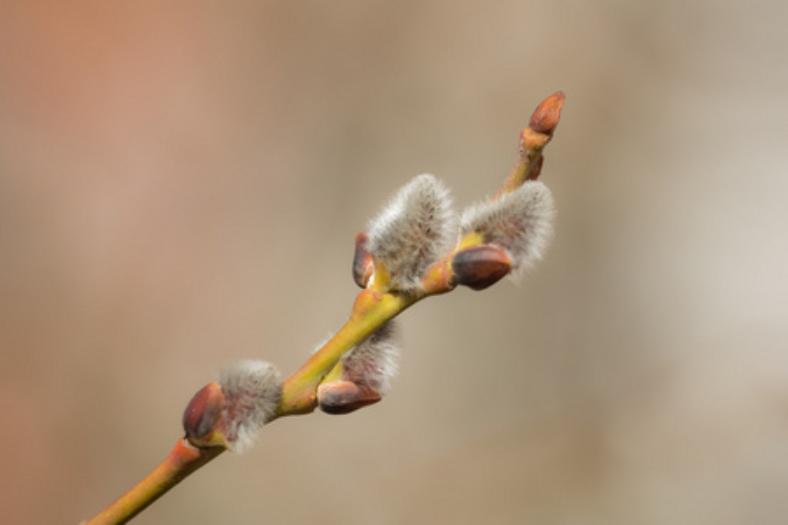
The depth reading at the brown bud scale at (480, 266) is 6.2 inches.
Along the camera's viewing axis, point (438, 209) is 6.6 inches out.
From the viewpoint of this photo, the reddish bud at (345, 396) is 6.5 inches away.
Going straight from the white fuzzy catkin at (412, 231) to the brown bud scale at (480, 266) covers 0.5 inches.
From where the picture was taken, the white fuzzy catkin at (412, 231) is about 6.6 inches away.
